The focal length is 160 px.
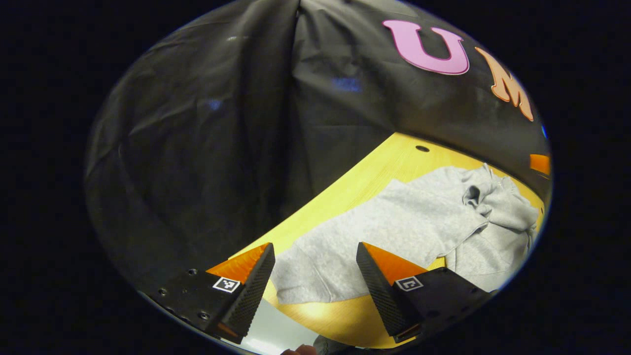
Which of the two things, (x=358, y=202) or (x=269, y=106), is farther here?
(x=269, y=106)

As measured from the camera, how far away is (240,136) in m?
0.400

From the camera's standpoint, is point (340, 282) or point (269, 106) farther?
point (269, 106)

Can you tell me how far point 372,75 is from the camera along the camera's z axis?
1.475 feet

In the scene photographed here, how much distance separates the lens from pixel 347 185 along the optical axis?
0.303 meters

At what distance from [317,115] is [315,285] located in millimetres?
630

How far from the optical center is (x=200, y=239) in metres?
0.372

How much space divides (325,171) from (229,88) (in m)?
0.557

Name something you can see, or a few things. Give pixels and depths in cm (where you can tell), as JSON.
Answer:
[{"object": "yellow wooden table", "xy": [345, 320]}, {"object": "grey sweatshirt", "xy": [394, 227], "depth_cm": 19.1}]

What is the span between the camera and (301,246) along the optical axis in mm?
178

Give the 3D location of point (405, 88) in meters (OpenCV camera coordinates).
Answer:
(0.337, -0.377, 0.423)

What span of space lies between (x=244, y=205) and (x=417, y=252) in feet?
1.653

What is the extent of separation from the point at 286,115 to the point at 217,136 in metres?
0.288

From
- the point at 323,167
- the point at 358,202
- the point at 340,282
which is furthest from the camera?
the point at 323,167

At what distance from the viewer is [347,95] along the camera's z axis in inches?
20.83

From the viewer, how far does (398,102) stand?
1.569 feet

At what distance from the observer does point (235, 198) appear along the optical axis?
1.490 ft

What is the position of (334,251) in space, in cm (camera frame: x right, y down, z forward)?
(2.4, 9.9, 17.1)
